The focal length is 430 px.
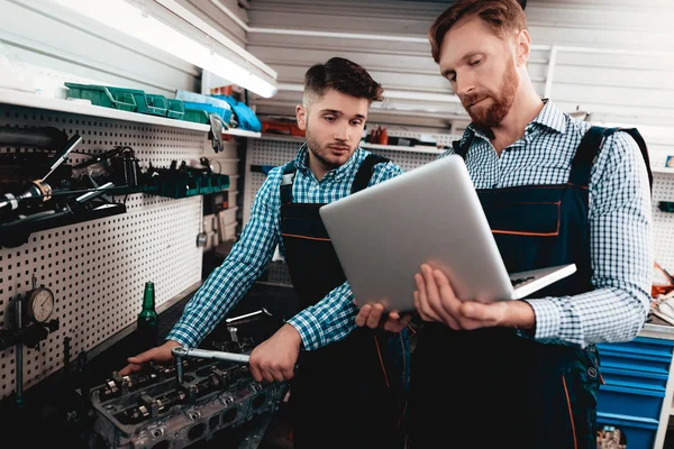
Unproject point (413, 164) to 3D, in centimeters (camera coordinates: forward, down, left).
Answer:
(375, -52, -67)

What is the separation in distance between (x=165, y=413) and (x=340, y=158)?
3.37 feet

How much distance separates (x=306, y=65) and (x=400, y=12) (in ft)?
3.14

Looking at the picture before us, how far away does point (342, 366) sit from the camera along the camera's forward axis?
145 centimetres

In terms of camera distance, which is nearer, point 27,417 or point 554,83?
point 27,417

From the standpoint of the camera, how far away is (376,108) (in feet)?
11.4

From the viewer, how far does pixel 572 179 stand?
3.28 feet

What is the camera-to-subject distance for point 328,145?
1627 millimetres

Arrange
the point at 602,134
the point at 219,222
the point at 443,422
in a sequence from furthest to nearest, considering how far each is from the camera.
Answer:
the point at 219,222, the point at 443,422, the point at 602,134

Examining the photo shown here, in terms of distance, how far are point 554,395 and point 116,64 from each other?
7.02ft

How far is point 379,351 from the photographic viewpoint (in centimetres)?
143

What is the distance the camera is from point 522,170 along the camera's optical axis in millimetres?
1110

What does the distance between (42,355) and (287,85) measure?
2.27 metres

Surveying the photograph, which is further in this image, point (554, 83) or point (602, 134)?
point (554, 83)

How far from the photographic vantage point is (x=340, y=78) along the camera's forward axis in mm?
1622

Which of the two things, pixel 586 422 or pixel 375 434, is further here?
pixel 375 434

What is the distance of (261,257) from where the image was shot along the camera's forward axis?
1608mm

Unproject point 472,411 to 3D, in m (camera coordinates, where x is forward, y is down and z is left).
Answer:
(1.13, 0.49, -0.36)

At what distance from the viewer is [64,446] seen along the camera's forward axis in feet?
3.58

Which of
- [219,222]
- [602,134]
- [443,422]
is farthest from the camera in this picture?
[219,222]

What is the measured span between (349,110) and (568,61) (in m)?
3.02

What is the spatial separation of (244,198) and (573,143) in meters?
3.19

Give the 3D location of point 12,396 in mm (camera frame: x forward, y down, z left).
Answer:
(1388, 558, 1048)
